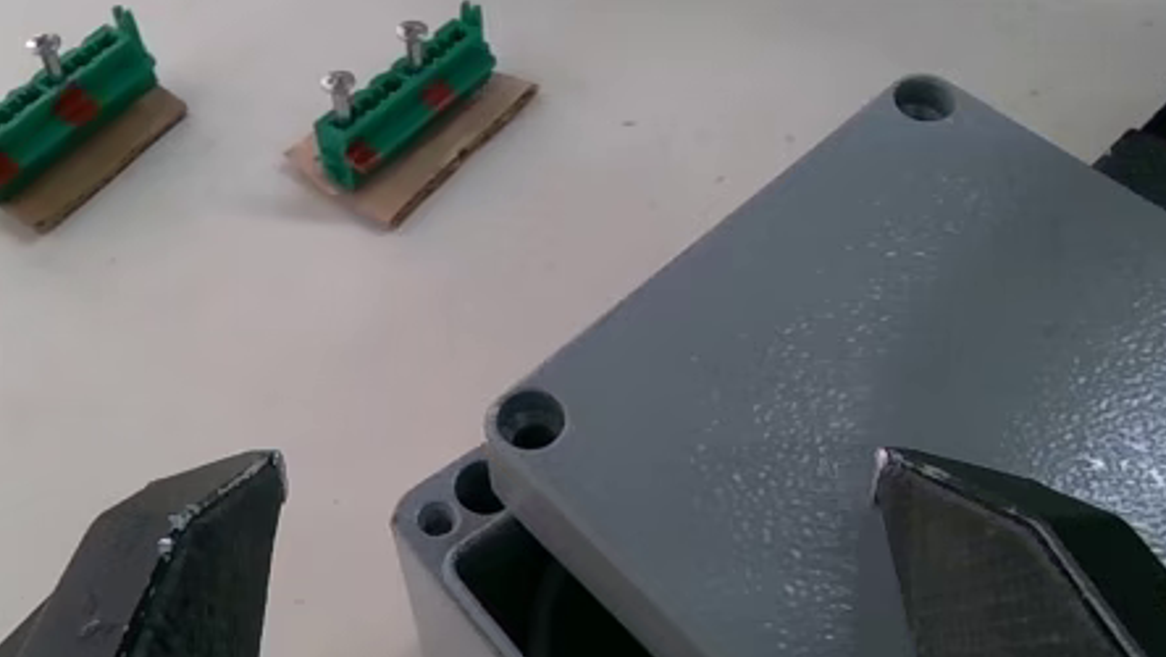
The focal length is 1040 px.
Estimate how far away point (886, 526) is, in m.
0.106
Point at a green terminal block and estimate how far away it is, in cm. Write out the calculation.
Pixel: (389, 114)
Opposite edges: (386, 71), (429, 124)
Span in pixels = √((429 − 386)² + (124 − 71)²) = 68 px
Actual span ≈ 1.4 cm
Distance = focal length × actual span / span in pixels = 1040 × 1.4 / 68 = 21.4 cm
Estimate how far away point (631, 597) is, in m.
0.106
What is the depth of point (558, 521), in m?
0.110
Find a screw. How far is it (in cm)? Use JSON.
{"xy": [337, 82], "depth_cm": 19.6}
